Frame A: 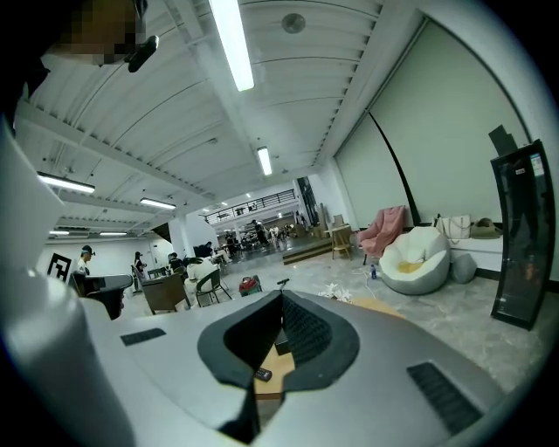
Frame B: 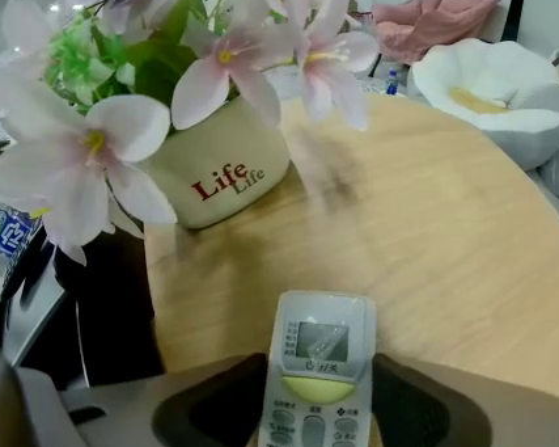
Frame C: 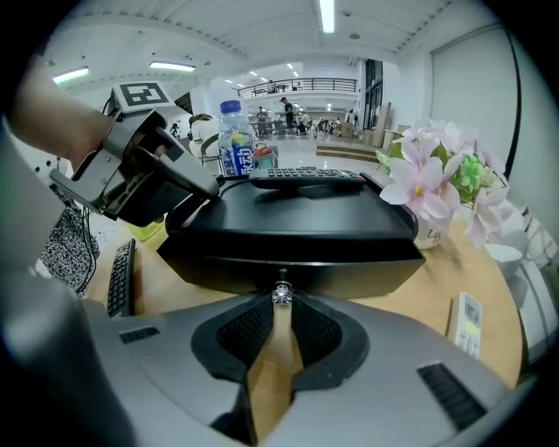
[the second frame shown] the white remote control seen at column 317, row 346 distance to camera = 0.08 meters
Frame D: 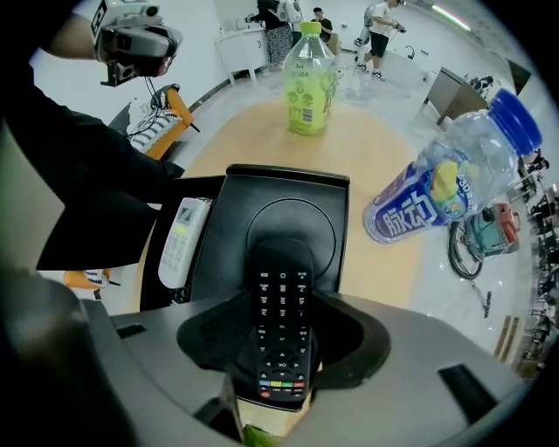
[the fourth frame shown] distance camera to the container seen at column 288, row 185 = 0.13 meters
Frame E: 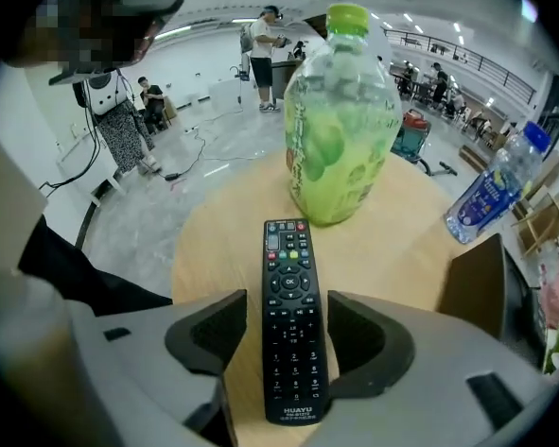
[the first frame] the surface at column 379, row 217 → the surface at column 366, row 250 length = 0.70 meters
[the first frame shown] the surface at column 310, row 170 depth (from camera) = 4.35 meters
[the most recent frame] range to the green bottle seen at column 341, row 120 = 0.07 meters
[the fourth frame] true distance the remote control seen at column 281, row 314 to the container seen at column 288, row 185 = 0.12 meters
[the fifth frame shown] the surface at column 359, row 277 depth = 0.14 meters
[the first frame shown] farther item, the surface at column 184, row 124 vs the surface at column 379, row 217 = the surface at column 379, row 217
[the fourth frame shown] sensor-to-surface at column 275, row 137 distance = 0.26 meters
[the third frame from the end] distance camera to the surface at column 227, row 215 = 0.12 meters
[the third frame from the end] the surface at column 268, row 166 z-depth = 1.40 meters
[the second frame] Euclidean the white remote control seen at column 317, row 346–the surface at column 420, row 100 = 1.23 meters
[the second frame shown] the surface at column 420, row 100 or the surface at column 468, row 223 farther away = the surface at column 420, row 100
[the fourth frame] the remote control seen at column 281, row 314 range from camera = 0.09 meters
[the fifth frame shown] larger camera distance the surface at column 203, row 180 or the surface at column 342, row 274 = the surface at column 203, row 180
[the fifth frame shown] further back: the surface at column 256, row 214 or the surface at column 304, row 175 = the surface at column 256, row 214
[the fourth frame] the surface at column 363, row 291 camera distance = 0.16 meters
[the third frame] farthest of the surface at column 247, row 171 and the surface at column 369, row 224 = the surface at column 247, row 171
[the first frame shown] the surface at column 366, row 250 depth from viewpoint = 1.87 meters
